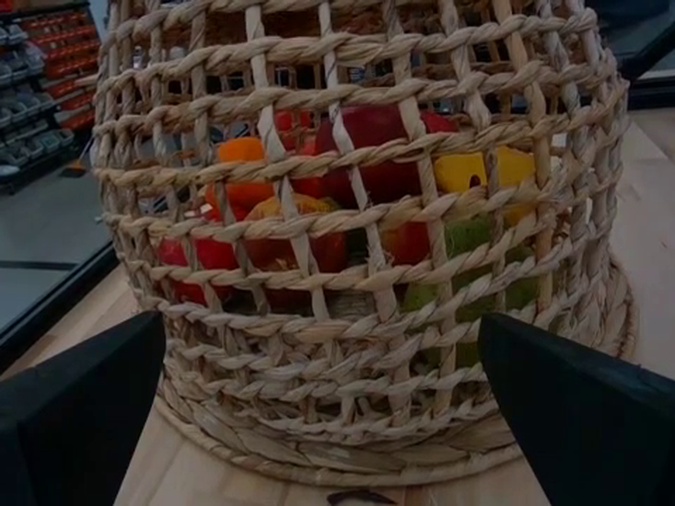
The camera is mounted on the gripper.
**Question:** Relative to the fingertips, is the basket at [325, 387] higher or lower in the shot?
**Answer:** lower

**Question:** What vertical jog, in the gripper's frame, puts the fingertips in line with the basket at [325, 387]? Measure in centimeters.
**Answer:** down 6.9

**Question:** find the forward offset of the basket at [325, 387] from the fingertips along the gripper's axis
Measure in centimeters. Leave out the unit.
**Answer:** 7.6

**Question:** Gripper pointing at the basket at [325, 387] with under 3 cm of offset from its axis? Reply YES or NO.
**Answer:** NO

